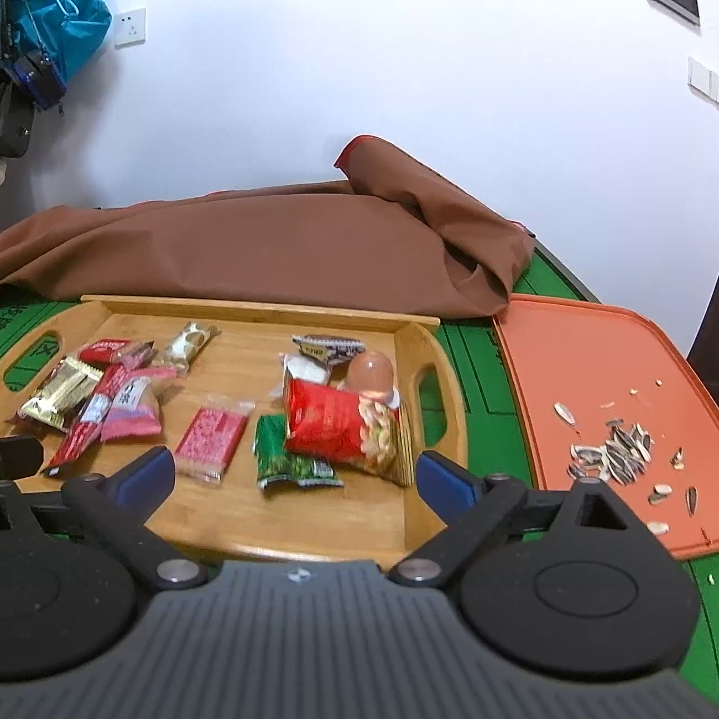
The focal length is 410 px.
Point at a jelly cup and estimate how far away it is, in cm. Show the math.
Location: (372, 376)
Edges: (348, 366), (394, 380)
Apparent size = √((394 − 348)² + (380 − 366)²) = 48 px
Actual size ≈ 3.4 cm
Distance from the camera = focal length × actual size / apparent size = 410 × 3.4 / 48 = 29.0 cm
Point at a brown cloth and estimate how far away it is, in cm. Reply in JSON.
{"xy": [249, 249], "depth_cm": 45.3}
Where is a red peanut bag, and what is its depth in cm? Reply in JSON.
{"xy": [343, 428], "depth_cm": 22.9}
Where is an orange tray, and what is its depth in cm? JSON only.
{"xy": [593, 359], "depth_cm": 35.2}
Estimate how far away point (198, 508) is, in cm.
22.4
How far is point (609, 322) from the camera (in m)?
0.41
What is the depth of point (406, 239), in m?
0.47
